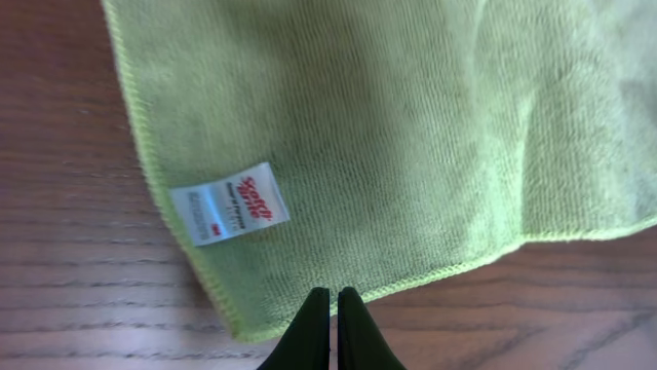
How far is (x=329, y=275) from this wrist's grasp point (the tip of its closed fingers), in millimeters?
31

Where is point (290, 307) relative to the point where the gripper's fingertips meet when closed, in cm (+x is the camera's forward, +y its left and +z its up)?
(2.3, 1.4, -0.9)

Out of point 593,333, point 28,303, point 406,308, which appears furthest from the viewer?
point 593,333

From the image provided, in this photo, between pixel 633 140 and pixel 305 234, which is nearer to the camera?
pixel 305 234

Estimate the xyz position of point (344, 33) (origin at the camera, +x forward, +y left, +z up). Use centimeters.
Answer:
(13.1, -0.5, 6.0)

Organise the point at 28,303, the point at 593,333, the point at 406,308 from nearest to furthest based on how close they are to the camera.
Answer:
the point at 28,303
the point at 406,308
the point at 593,333

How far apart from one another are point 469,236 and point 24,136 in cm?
16.4

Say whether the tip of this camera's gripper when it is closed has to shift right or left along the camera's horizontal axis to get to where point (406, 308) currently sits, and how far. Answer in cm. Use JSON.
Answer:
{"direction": "right", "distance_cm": 3.2}

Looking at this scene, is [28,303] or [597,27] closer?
[28,303]

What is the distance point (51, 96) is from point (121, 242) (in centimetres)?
5.2

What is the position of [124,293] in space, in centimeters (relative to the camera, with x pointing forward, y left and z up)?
(11.2, 7.0, -3.6)

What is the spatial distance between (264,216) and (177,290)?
4.1 cm

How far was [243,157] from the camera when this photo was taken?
0.120 m

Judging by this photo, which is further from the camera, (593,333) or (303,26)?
(593,333)

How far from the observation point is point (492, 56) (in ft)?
0.488

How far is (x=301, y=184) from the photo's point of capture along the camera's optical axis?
124 mm

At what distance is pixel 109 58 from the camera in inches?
4.40

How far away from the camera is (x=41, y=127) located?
106 millimetres

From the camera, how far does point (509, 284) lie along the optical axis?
0.156m

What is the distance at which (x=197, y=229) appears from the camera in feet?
0.360

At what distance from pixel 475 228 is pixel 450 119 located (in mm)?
48

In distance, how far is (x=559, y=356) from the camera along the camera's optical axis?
164mm

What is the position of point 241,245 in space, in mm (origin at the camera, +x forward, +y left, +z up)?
(116, 31, -21)

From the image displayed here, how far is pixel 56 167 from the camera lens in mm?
107

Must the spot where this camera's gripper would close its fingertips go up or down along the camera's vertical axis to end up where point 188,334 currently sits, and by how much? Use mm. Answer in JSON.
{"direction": "down", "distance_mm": 19}

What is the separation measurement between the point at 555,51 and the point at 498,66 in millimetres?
22
